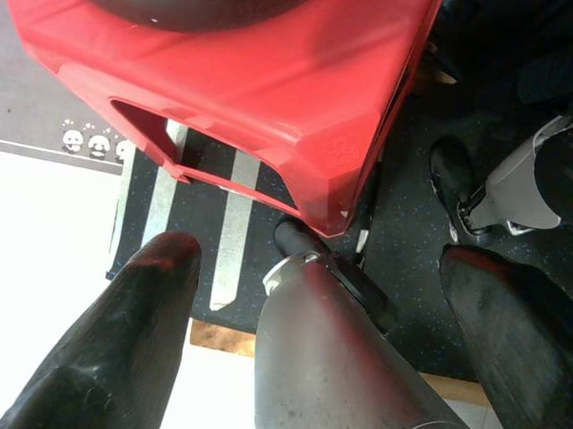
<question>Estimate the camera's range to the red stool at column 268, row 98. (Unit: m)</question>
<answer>0.206m</answer>
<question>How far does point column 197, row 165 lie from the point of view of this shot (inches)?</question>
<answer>24.6in</answer>
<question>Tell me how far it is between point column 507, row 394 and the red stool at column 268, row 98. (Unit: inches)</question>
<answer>7.0in</answer>
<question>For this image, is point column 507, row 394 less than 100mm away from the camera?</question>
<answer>Yes</answer>
